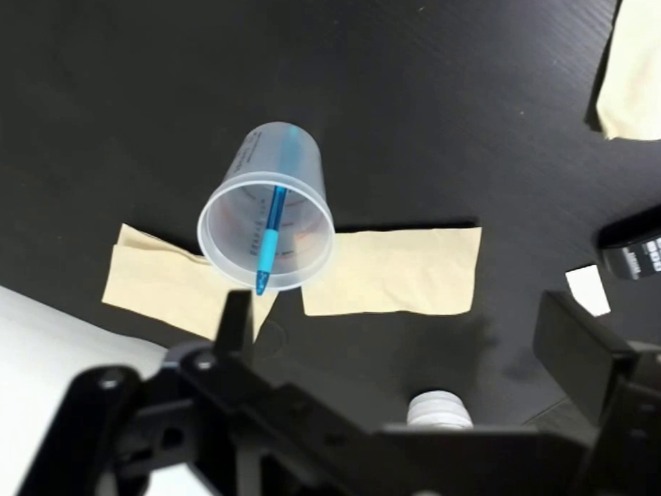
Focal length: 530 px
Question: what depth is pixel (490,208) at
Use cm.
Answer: 48 centimeters

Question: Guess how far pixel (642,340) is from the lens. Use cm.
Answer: 59 centimeters

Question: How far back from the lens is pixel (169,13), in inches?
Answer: 15 inches

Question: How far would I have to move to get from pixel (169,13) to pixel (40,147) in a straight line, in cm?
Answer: 17 centimeters

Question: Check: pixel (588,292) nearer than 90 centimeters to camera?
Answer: yes

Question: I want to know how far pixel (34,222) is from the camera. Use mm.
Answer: 480 millimeters

